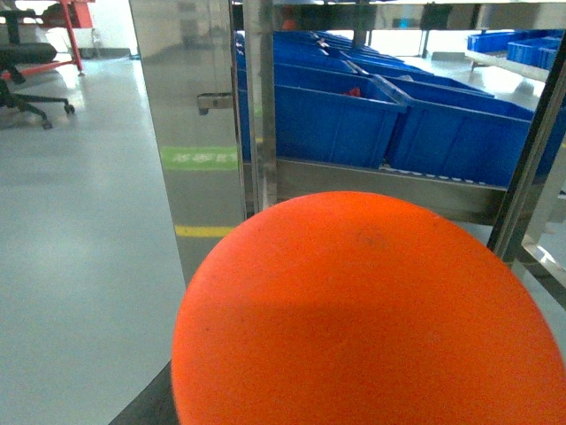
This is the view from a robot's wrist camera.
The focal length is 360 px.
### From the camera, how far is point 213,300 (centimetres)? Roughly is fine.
approximately 7 cm

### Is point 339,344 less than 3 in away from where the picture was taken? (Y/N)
Y

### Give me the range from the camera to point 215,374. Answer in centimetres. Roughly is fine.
approximately 6 cm

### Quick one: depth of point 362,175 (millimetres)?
approximately 831 mm

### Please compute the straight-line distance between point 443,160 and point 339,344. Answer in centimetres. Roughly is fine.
approximately 93 cm

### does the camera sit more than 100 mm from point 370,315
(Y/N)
N

